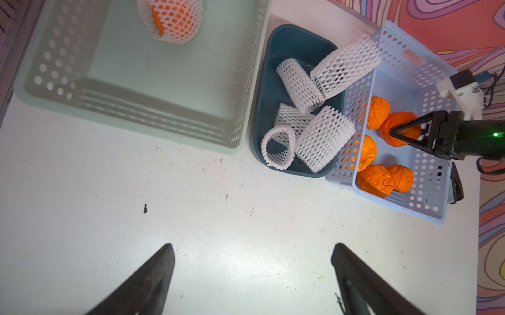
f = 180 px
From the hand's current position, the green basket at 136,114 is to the left.
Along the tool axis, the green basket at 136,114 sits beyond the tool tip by 22.2 cm.
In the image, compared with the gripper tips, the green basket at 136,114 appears higher.
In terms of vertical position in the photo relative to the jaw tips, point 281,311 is further down.
